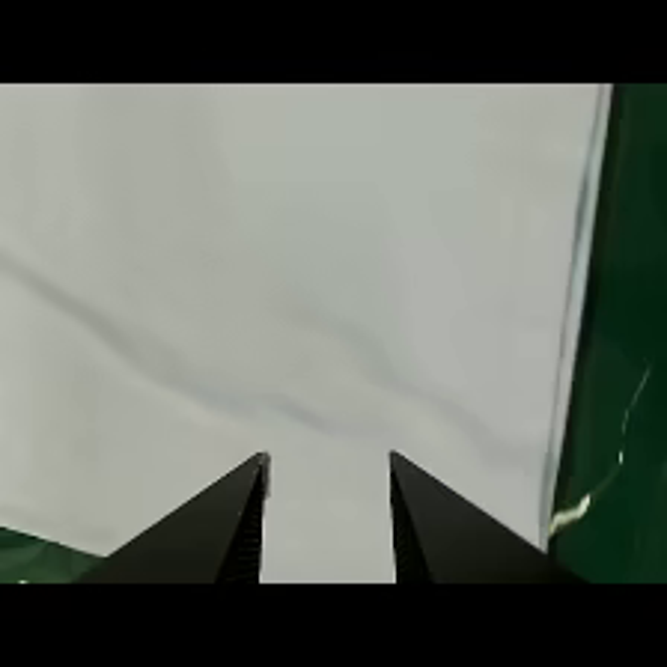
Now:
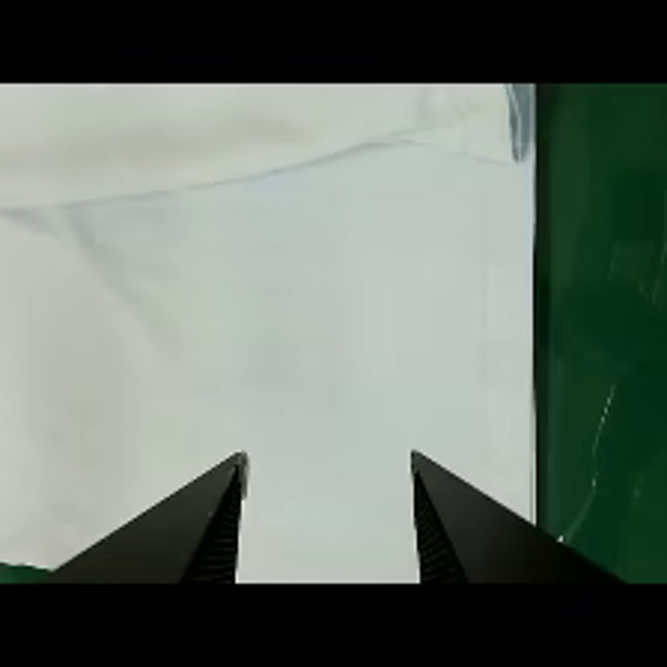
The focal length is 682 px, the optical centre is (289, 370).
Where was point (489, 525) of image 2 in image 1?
on the gripper
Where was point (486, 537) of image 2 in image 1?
on the gripper
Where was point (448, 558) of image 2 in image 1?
on the gripper
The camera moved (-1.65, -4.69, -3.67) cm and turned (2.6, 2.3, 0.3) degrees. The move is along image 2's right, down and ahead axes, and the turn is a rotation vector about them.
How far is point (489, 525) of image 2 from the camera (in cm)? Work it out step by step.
In image 1: it moves with the camera, so can't triangulate
Depth by eye ≈ 12.6 cm
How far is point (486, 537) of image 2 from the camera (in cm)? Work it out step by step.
In image 1: it moves with the camera, so can't triangulate
Depth by eye ≈ 12.2 cm
